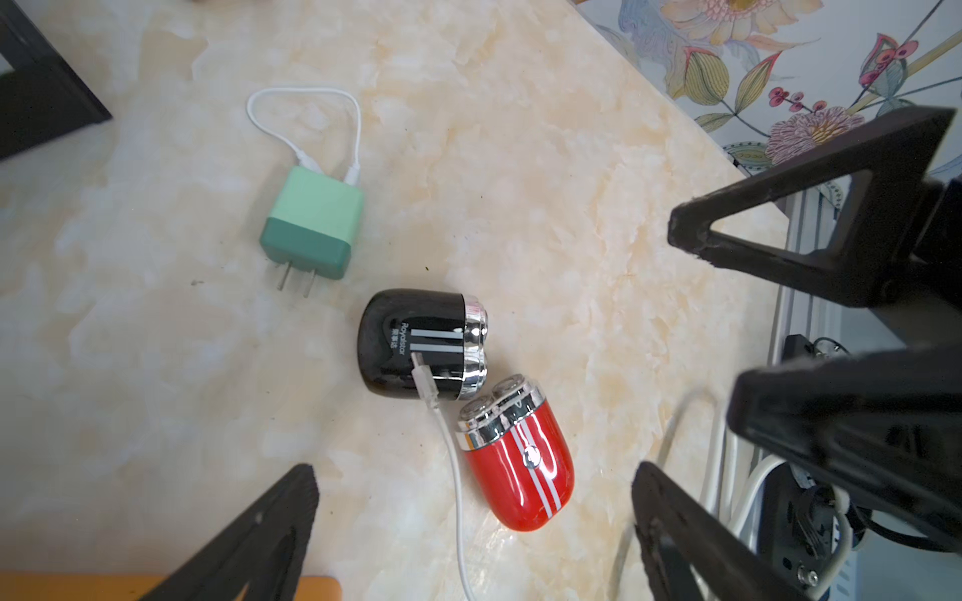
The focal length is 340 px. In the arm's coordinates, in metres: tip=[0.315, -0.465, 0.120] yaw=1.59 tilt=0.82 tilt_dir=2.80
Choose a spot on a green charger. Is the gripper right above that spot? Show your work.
Green charger: at (308, 232)
Spot straight below the gripper: (409, 440)
Gap right in the image: about -0.062 m
Gap up in the image: about 0.099 m
Image right, in the arm's axes = (cos(yaw), sin(yaw)) = (cos(1.59), sin(1.59)) = (-0.019, 1.000)
Image up, in the arm's axes = (-sin(yaw), cos(yaw)) = (-1.000, -0.019)
Move = gap right * image right + gap up * image up = -0.062 * (-0.019, 1.000) + 0.099 * (-1.000, -0.019) = (-0.098, -0.064) m
New position = tip + move = (0.315, -0.465) + (-0.098, -0.064) = (0.217, -0.529) m
Length of the move = sqrt((-0.098)^2 + (-0.064)^2) = 0.117 m
Lined up (within 0.02 m)? 0.117 >= 0.02, so no
